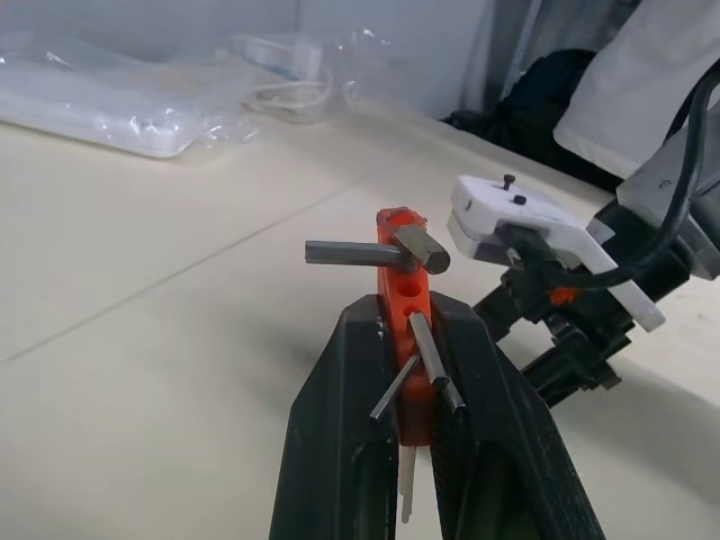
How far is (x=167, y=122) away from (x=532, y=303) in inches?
14.24

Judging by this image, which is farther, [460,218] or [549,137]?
[549,137]

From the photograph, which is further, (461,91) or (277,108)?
(461,91)

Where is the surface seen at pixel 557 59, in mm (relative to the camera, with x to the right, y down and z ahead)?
(358, -388, 794)

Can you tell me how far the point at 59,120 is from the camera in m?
0.382

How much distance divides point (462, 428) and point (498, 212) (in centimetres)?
12.6

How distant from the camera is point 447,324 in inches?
3.00

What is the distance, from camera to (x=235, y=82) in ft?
1.693

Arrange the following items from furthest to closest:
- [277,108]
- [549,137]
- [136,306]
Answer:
[549,137], [277,108], [136,306]

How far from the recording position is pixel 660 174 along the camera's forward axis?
0.200 meters

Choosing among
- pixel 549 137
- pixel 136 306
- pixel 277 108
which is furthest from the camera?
pixel 549 137

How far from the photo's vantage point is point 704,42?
22.21 inches

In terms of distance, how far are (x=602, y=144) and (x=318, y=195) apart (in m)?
0.496

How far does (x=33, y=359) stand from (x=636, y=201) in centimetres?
30.1

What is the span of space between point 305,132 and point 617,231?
0.411m

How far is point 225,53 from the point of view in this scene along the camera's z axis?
0.563m

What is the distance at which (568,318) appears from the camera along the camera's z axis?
19.5 cm

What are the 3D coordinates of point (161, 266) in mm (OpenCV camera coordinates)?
(-130, -4, 290)

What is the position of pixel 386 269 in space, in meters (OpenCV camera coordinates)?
(0.005, -0.001, 0.089)

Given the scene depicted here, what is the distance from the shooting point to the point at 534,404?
0.214 ft

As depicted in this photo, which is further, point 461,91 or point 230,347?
point 461,91

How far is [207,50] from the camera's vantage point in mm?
579

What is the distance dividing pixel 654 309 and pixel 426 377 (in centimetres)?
15.9
